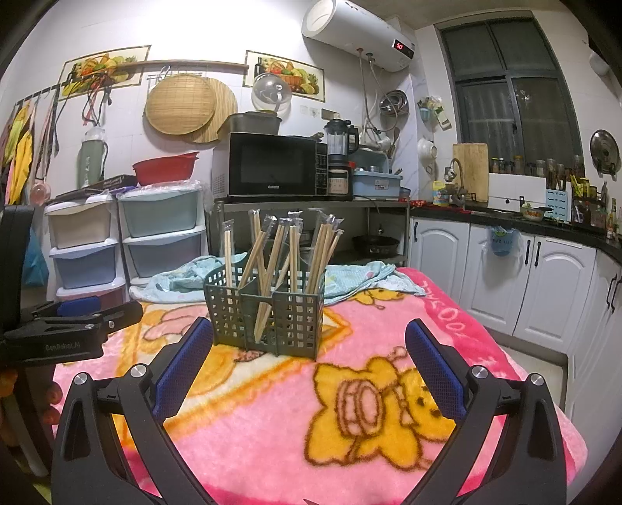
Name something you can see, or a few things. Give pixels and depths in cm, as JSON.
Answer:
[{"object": "chopsticks", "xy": [294, 255], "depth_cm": 35.9}]

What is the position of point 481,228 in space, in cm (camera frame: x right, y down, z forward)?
(95.9, -14.4, 106.7)

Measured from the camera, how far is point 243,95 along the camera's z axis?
110.6cm

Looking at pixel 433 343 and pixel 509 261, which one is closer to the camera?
pixel 433 343

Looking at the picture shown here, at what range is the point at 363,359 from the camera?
321mm

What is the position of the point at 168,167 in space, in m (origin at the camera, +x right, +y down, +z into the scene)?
(-0.520, -0.327, 0.737)

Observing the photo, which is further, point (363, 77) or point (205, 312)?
point (363, 77)

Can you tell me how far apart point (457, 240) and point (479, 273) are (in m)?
0.237

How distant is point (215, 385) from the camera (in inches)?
10.30

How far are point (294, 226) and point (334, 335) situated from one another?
7.74 inches

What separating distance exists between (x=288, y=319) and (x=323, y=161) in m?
0.904

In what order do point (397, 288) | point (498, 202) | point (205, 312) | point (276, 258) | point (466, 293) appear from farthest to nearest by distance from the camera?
point (498, 202) → point (466, 293) → point (397, 288) → point (205, 312) → point (276, 258)

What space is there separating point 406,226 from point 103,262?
65.46 inches

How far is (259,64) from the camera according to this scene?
3.594 ft

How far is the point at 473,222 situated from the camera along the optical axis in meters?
1.106

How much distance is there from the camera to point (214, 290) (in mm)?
333

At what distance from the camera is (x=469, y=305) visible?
118.5 centimetres

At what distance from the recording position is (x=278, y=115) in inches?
49.30
